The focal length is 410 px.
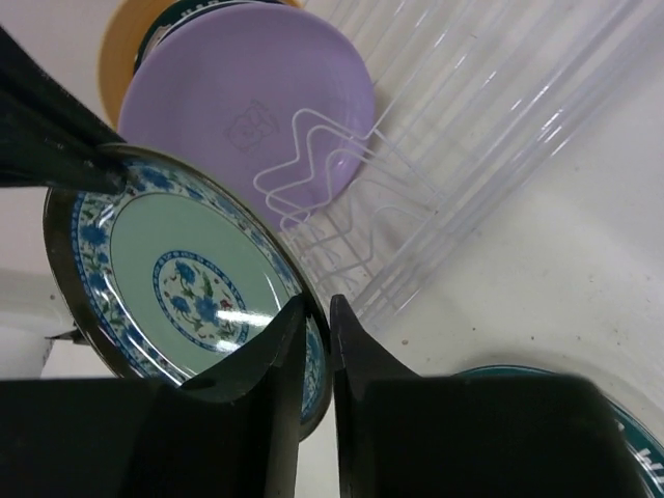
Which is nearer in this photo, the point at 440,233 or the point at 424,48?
the point at 440,233

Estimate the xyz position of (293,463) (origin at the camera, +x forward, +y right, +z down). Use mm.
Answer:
(103, -10, 53)

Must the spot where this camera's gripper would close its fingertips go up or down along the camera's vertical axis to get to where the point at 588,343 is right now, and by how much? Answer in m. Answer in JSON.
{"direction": "down", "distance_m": 0.037}

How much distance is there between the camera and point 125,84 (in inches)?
13.08

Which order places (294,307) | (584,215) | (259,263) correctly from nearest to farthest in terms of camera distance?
1. (294,307)
2. (259,263)
3. (584,215)

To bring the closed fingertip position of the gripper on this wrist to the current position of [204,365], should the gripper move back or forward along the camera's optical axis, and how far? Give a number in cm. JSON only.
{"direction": "forward", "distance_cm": 5.2}

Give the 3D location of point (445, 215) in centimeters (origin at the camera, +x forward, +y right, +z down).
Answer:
(32.4, 8.8, -2.9)

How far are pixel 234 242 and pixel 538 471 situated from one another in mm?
142

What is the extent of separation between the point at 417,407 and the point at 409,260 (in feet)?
1.030

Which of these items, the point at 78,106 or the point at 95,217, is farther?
the point at 95,217

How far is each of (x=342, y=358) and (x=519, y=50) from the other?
303 mm

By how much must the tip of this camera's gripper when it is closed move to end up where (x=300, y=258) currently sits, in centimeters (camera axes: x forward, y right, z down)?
(27.6, -3.0, -1.2)

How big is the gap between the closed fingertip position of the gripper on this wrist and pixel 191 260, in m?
0.064

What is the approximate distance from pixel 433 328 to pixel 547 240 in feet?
0.344

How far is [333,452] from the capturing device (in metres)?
0.369

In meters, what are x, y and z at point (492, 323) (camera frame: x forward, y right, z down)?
(0.290, 0.112, 0.050)

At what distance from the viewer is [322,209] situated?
16.27 inches

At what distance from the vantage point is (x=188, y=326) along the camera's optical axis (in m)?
0.196

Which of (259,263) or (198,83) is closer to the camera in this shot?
(259,263)

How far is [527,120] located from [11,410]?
1.057ft

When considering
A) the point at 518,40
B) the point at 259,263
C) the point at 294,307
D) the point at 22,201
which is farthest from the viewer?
the point at 22,201

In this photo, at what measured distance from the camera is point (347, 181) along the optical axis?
38.8 cm

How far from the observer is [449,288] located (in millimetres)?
314

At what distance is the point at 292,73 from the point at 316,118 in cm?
4.5

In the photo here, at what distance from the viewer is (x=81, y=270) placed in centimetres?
19.9

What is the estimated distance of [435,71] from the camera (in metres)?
0.345

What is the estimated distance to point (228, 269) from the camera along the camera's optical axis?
0.168 meters
